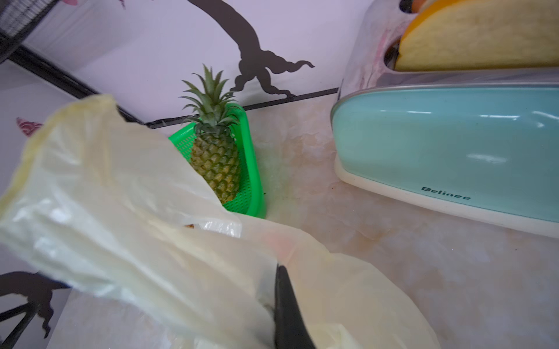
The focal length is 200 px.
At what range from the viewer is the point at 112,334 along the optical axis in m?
0.437

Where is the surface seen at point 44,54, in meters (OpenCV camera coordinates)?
(-0.630, -0.291, 0.538)

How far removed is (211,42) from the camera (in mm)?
420

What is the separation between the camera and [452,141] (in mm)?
160

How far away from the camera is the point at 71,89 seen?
0.595 meters

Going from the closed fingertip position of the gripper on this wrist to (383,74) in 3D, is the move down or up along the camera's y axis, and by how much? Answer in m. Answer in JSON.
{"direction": "up", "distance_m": 0.129}

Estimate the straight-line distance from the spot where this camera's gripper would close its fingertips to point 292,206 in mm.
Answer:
273

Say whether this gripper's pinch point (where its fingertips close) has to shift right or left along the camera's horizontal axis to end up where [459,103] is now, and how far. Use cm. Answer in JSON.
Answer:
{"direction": "right", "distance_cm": 13.3}

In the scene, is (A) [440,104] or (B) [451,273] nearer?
(A) [440,104]

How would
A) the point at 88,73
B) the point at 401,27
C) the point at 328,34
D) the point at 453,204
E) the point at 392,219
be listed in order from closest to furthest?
the point at 401,27
the point at 453,204
the point at 392,219
the point at 328,34
the point at 88,73

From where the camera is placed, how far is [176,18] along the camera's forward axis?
38.5 centimetres

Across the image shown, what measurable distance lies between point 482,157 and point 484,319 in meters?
0.183

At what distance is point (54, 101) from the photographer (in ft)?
1.890

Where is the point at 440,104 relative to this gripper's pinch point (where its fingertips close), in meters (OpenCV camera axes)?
(0.124, -0.094, 0.050)

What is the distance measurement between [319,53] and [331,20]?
0.194 ft

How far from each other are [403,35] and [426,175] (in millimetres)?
134

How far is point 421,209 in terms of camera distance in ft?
0.904

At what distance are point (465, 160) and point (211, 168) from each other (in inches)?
13.04

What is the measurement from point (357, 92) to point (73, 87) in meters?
0.819

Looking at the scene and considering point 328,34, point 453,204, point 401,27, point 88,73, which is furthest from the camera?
point 88,73

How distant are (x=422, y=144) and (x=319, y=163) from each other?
0.661 feet

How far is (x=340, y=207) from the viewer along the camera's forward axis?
0.325 m

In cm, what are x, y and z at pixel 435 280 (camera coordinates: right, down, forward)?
(20.3, 13.2, 24.4)

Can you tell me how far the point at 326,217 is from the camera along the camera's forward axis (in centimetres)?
32.9

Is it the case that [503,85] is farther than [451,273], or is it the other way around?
[451,273]

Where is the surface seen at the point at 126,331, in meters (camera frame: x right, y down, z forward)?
(-0.318, 0.332, 0.425)

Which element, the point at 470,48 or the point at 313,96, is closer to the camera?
the point at 470,48
